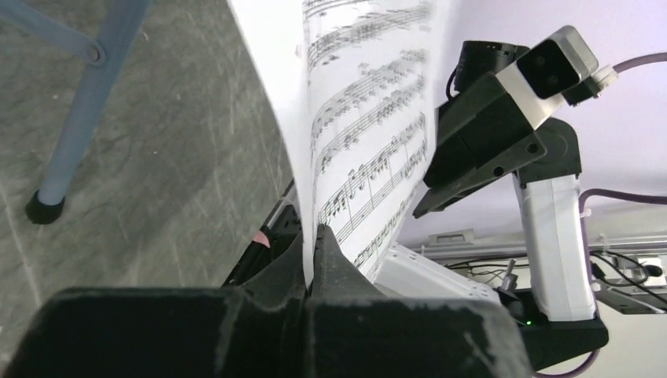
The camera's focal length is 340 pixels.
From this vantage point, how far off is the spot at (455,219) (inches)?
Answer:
30.5
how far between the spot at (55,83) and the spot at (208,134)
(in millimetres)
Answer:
174
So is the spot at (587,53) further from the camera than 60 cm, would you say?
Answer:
No
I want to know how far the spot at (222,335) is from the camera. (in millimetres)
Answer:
32
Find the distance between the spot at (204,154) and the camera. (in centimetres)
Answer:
41.7
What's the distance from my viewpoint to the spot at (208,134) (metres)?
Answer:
0.428
